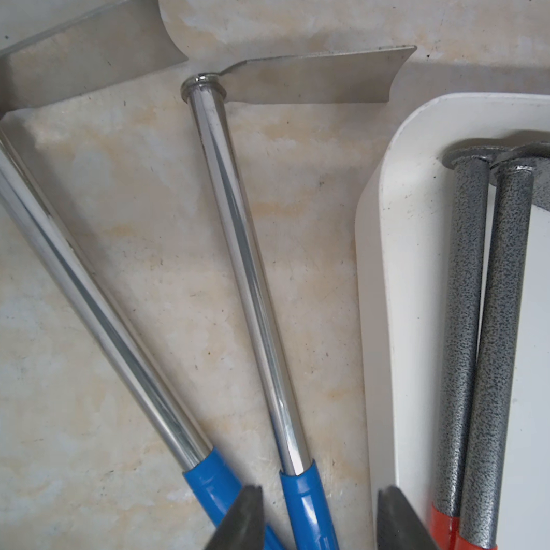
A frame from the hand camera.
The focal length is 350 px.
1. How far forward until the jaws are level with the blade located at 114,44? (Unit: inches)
6.8 inches
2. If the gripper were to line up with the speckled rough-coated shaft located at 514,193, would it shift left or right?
right
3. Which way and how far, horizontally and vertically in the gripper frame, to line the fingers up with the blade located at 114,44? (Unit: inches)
left 4.3 inches; up 4.6 inches
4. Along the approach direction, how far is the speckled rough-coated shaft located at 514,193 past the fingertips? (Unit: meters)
0.166 meters
